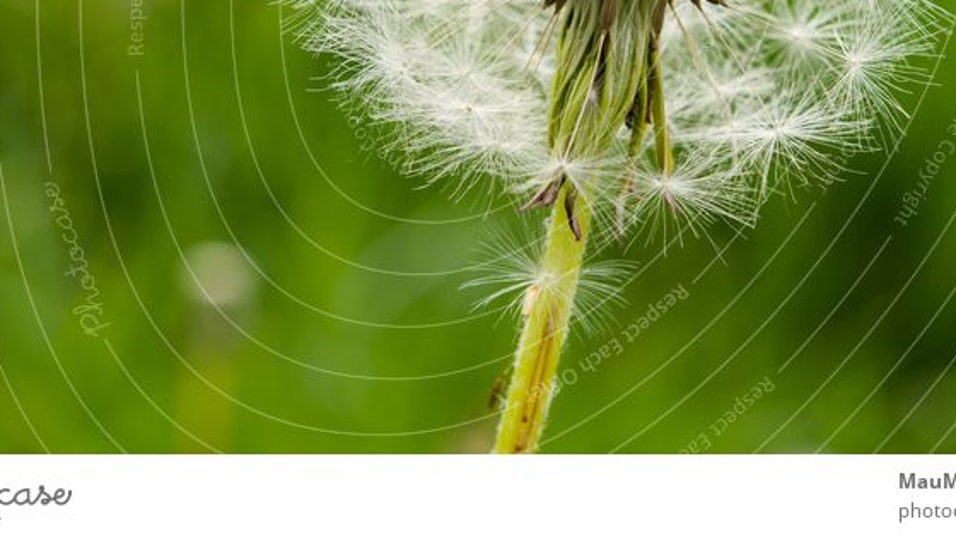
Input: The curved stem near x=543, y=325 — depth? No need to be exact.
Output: 16 cm.
